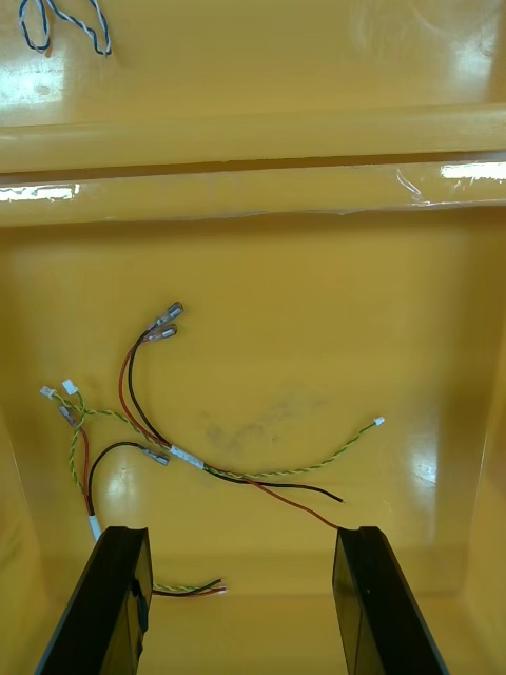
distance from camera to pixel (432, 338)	24 centimeters.
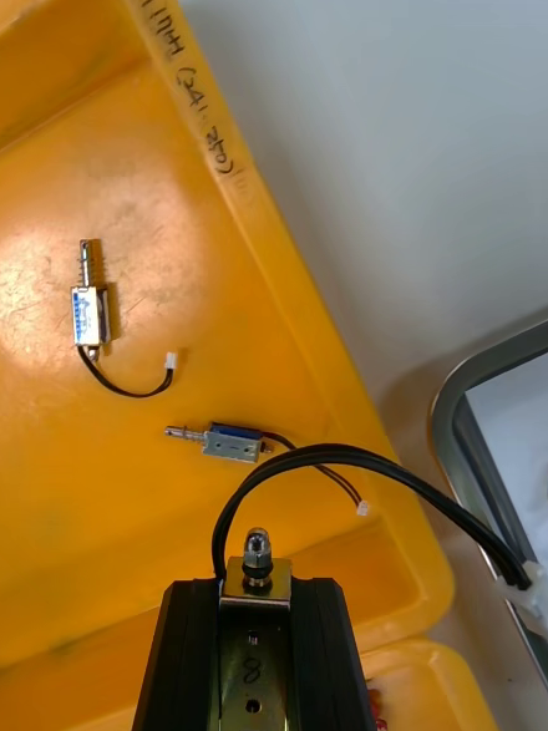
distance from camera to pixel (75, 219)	25 centimeters.
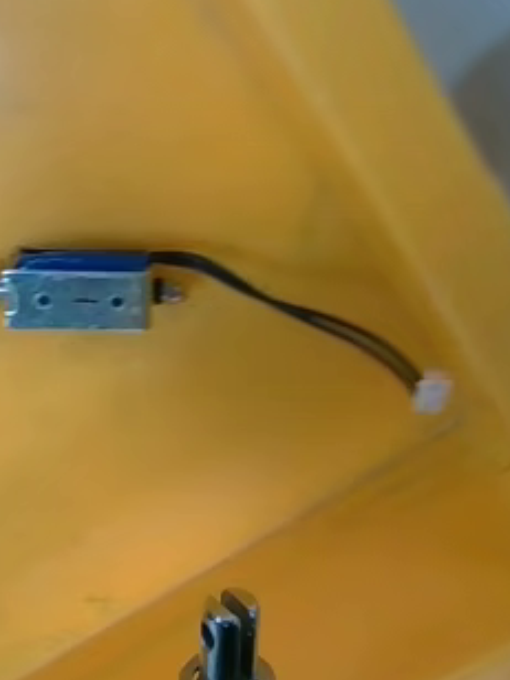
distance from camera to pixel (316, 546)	21 centimeters.
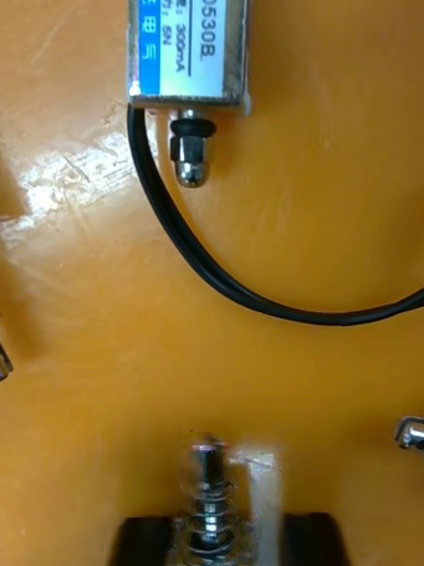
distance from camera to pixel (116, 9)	7 centimeters.
